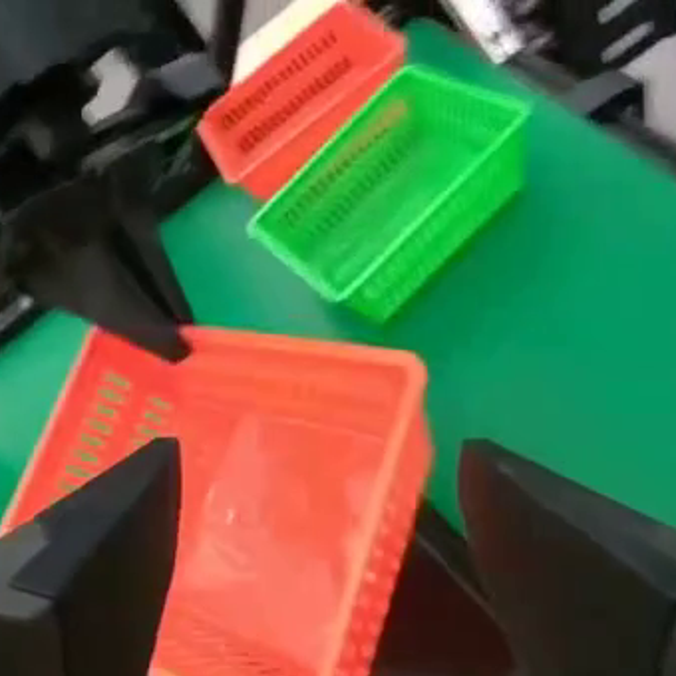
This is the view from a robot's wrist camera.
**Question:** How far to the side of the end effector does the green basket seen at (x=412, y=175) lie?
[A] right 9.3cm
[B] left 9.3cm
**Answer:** [A] right 9.3cm

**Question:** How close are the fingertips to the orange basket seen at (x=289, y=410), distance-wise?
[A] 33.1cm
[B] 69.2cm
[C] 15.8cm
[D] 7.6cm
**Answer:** [C] 15.8cm

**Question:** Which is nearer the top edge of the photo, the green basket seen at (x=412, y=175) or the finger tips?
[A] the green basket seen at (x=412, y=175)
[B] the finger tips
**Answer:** [A] the green basket seen at (x=412, y=175)

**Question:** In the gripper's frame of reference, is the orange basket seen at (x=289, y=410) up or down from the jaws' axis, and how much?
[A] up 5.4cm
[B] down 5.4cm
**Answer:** [B] down 5.4cm

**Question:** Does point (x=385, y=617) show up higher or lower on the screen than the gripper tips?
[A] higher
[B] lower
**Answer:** [B] lower

